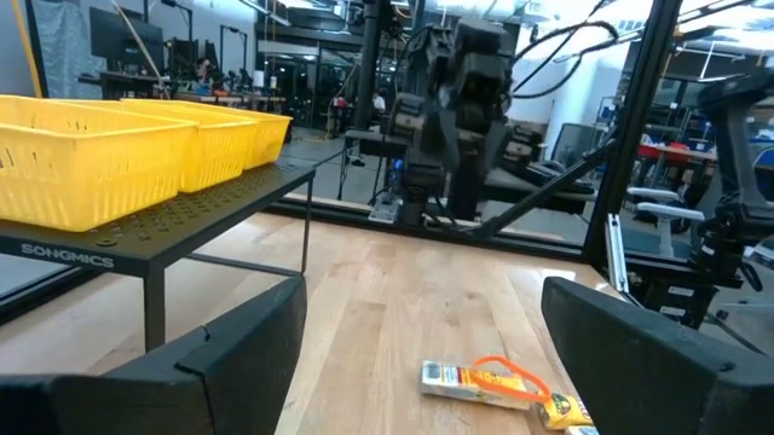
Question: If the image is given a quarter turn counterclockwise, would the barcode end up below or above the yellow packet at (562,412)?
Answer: below

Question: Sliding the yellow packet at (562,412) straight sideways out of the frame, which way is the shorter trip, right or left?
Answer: right

